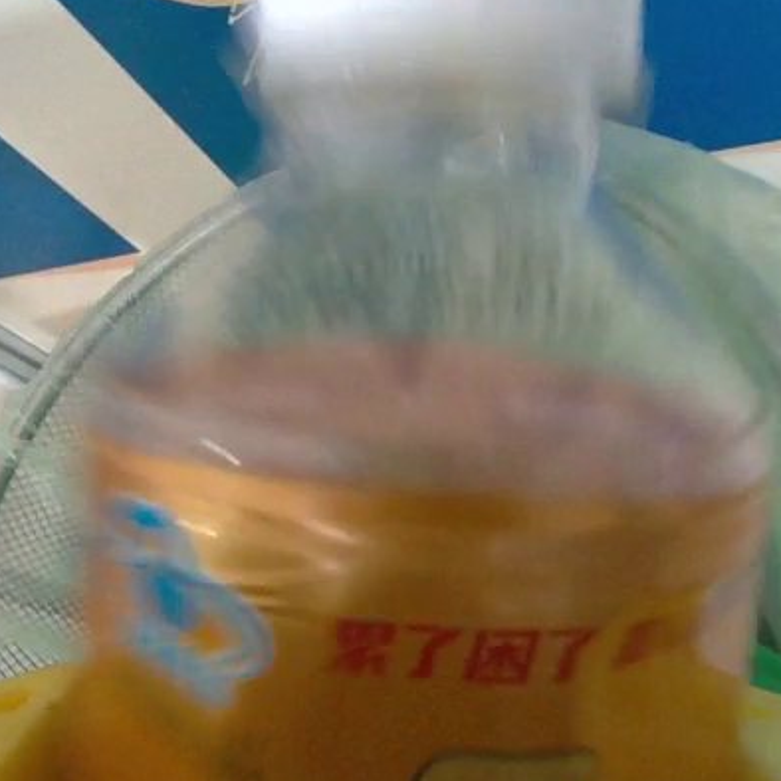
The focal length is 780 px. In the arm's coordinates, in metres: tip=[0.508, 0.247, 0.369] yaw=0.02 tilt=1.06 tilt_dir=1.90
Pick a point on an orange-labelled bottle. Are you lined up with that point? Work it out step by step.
Orange-labelled bottle: pixel (429, 605)
Spot straight below the gripper: (376, 702)
Offset right in the image ≈ 0.019 m
Offset up in the image ≈ 0.002 m
Image right, in the arm's axes = (cos(yaw), sin(yaw)) = (cos(0.02), sin(0.02)) = (1.000, 0.020)
Image up, in the arm's axes = (-sin(yaw), cos(yaw)) = (-0.020, 1.000)
Move = offset right × image right + offset up × image up = 0.019 × (1.000, 0.020) + 0.002 × (-0.020, 1.000) = (0.019, 0.002) m
Target = tip + move = (0.508, 0.247) + (0.019, 0.002) = (0.527, 0.249) m
Length of the move = √(0.019² + 0.002²) = 0.019 m
Lined up (within 0.02 m)? 0.019 < 0.02, so yes
